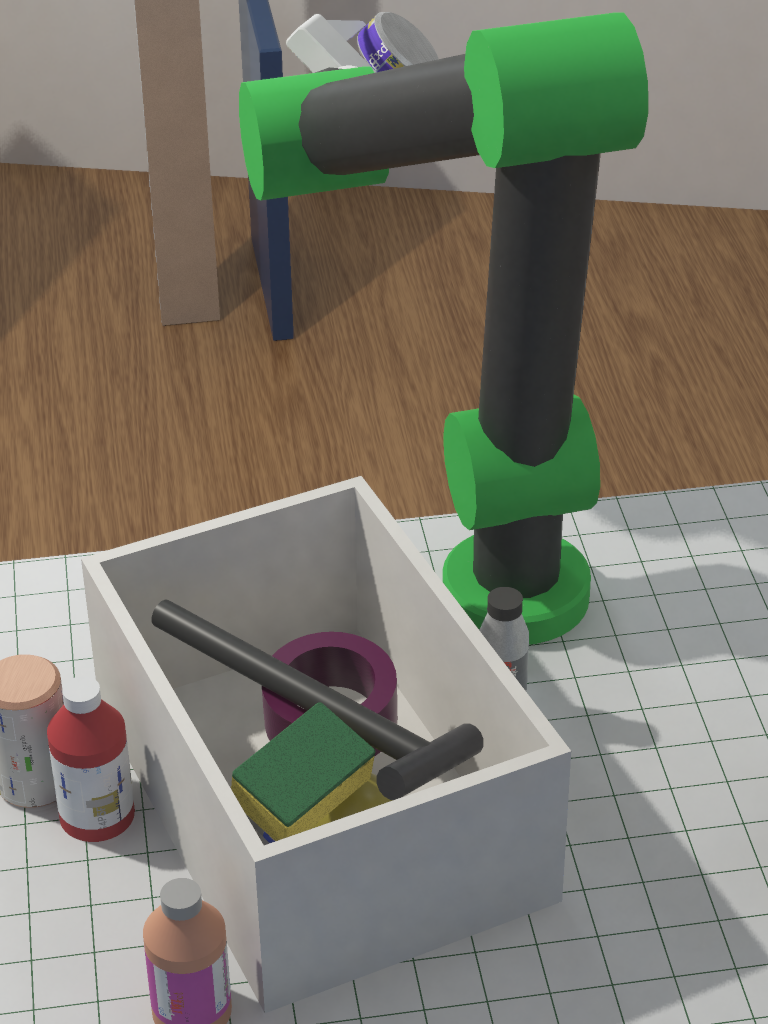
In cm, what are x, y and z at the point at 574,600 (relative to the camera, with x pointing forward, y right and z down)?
(202.9, 17.4, 8.1)

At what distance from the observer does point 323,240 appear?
14.360 feet

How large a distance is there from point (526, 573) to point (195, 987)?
0.542 meters

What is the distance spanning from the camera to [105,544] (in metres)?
3.645

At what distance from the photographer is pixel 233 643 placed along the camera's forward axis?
1818 mm

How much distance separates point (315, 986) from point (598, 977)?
221 millimetres

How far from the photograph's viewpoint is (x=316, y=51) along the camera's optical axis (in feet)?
6.779

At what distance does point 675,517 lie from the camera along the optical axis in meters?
2.176

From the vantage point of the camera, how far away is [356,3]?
169.03 inches

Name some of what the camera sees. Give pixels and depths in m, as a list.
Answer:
- sponge [302, 773]: 1.707 m
- bottle [90, 764]: 1.791 m

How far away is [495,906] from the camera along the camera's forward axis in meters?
1.756

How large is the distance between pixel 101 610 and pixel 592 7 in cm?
267.5

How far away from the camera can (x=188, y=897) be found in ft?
5.326

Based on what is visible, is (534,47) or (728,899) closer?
(534,47)

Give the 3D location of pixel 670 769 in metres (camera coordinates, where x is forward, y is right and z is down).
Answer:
(1.907, 0.246, 0.221)

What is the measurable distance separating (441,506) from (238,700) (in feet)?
5.789

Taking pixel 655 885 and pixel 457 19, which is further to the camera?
pixel 457 19

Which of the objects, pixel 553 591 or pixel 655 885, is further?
pixel 553 591
